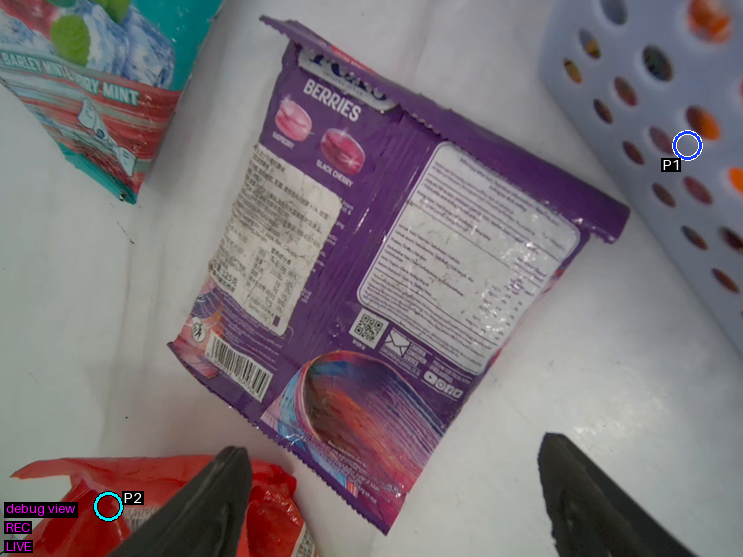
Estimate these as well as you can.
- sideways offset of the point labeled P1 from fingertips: 7.4 cm to the right.
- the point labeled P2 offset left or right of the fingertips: 12.1 cm to the left.
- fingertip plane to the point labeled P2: 2.0 cm.
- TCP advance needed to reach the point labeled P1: 1.8 cm.
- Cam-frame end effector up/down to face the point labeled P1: Up.
